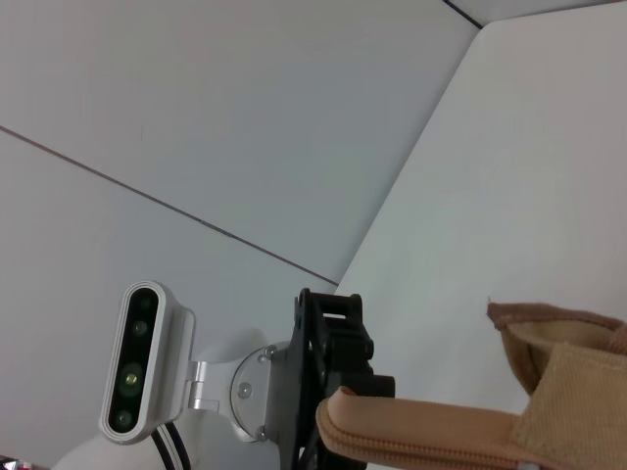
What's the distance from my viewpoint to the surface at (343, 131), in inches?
approximately 30.8 inches

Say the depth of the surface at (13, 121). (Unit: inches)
approximately 26.1 inches

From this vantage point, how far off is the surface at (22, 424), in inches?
approximately 29.6 inches

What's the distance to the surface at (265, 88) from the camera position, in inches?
approximately 29.0 inches

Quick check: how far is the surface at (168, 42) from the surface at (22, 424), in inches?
approximately 19.9 inches

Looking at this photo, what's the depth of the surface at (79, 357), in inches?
approximately 29.6 inches

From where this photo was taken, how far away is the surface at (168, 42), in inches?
approximately 27.1 inches

